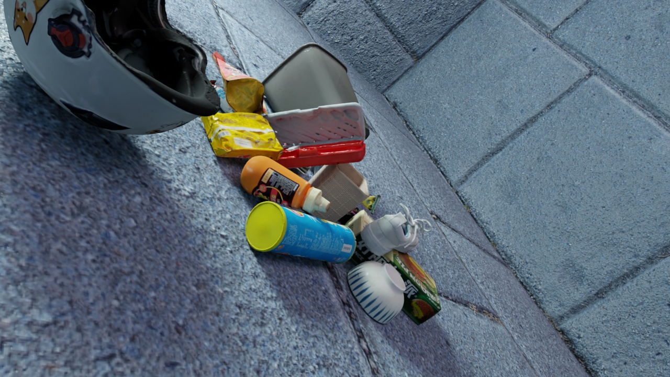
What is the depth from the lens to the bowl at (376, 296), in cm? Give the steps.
Edges: (361, 263), (397, 315)
Physical size across the line of sight ≈ 11.4 cm
Size in pixels = √((397 - 361)² + (315 - 263)²) = 63 px
Focal length ≈ 480 px
Distance = focal length × physical size / size in pixels = 480 × 11.4 / 63 = 86.9 cm
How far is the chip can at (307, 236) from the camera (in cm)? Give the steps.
Edges: (245, 224), (355, 241)
Physical size across the line of sight ≈ 17.6 cm
Size in pixels = √((355 - 245)² + (241 - 224)²) = 111 px
Distance = focal length × physical size / size in pixels = 480 × 17.6 / 111 = 76.1 cm
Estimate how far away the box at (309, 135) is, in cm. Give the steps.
Edges: (277, 139), (366, 128)
Physical size across the line of sight ≈ 16.6 cm
Size in pixels = √((366 - 277)² + (139 - 128)²) = 90 px
Distance = focal length × physical size / size in pixels = 480 × 16.6 / 90 = 88.5 cm
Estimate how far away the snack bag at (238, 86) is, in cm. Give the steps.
Edges: (215, 51), (235, 112)
Physical size across the line of sight ≈ 12.9 cm
Size in pixels = √((235 - 215)² + (112 - 51)²) = 64 px
Distance = focal length × physical size / size in pixels = 480 × 12.9 / 64 = 96.8 cm
